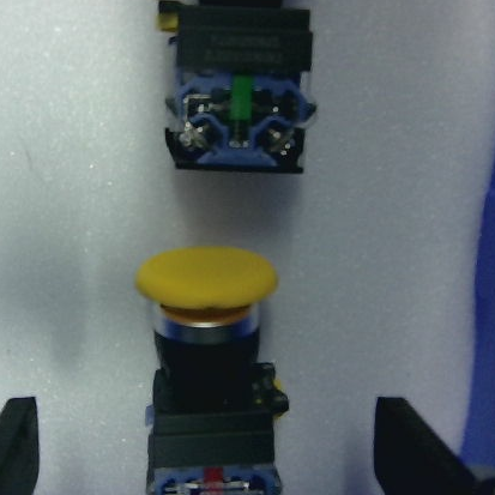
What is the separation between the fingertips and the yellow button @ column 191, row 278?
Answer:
It measures 1.5 inches.
